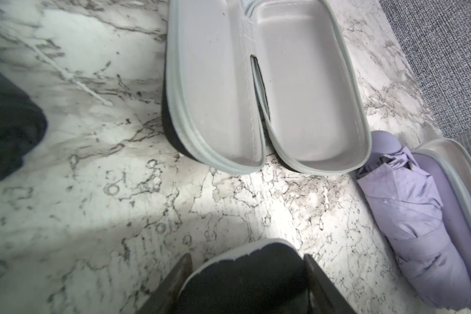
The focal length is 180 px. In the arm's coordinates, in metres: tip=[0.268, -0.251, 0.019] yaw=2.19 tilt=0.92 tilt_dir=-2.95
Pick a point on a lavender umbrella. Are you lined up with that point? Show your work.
Lavender umbrella: at (412, 220)
Spot straight below the gripper: (231, 259)
Gap right in the picture ≈ 0.168 m
Gap up in the picture ≈ 0.024 m
Picture right, in the arm's axes = (cos(yaw), sin(yaw)) = (cos(2.19), sin(2.19)) = (-0.580, 0.814)
Picture up, in the arm's axes = (-sin(yaw), cos(yaw)) = (-0.814, -0.580)
Move = gap right × picture right + gap up × picture up = 0.168 × (-0.580, 0.814) + 0.024 × (-0.814, -0.580) = (-0.117, 0.123) m
New position = tip + move = (0.268, -0.251) + (-0.117, 0.123) = (0.151, -0.128) m
Distance to move = √((-0.117)² + 0.123²) = 0.170 m
Lined up (within 0.02 m)? 0.170 ≥ 0.02, so no
